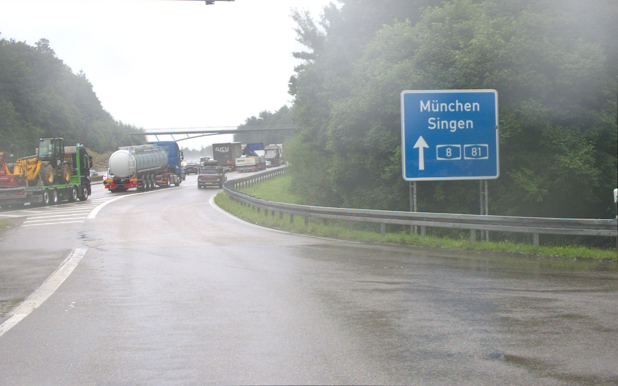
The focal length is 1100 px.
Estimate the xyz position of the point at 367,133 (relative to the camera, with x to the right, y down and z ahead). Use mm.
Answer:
(1896, -1730, 34705)

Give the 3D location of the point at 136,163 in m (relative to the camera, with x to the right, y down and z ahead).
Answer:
(-12.10, -1.80, 78.36)

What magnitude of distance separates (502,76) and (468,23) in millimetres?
4110

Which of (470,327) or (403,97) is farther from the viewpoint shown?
(403,97)

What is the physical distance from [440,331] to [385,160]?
924 inches

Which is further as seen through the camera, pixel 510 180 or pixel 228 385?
pixel 510 180

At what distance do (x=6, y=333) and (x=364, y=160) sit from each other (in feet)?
80.3

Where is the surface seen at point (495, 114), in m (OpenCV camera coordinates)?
(4.82, -1.89, 28.20)

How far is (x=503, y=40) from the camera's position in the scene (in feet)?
105

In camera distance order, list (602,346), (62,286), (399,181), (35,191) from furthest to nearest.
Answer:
1. (35,191)
2. (399,181)
3. (62,286)
4. (602,346)

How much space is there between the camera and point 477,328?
11098 millimetres

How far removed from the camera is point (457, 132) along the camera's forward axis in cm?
2809

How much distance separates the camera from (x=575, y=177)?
30983 mm

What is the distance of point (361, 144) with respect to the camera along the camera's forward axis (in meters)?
34.4

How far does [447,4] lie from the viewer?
39.9 meters

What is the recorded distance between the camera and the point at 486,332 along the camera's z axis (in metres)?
10.9

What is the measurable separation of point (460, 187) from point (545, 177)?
2741 millimetres

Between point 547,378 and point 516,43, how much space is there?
24.1 meters

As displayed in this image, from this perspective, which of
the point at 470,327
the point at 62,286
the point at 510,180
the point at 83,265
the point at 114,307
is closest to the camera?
the point at 470,327

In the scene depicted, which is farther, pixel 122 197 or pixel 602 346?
pixel 122 197

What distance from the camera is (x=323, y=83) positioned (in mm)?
51030

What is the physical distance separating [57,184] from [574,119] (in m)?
34.0

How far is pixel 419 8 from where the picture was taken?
1658 inches
